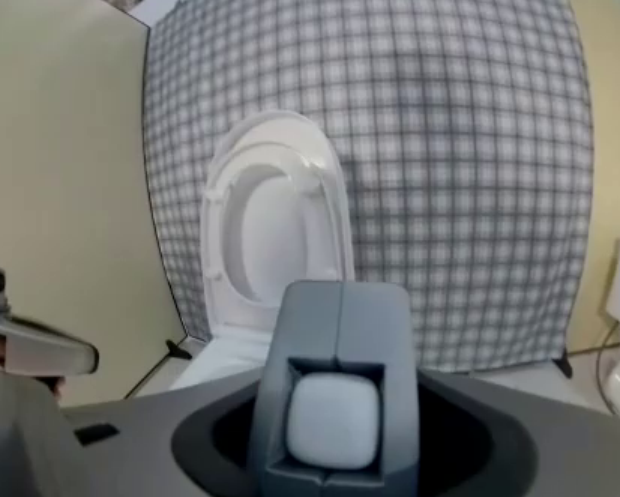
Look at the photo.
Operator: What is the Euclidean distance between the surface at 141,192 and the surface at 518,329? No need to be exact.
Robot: approximately 1812 millimeters
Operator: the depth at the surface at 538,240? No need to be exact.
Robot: approximately 522 millimeters
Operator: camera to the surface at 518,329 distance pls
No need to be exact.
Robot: approximately 608 millimeters
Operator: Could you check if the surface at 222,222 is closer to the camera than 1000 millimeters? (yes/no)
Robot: yes
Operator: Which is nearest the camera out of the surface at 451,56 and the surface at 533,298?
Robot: the surface at 451,56
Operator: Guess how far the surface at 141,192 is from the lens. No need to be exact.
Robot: approximately 1054 millimeters
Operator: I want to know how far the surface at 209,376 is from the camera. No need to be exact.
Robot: approximately 468 millimeters
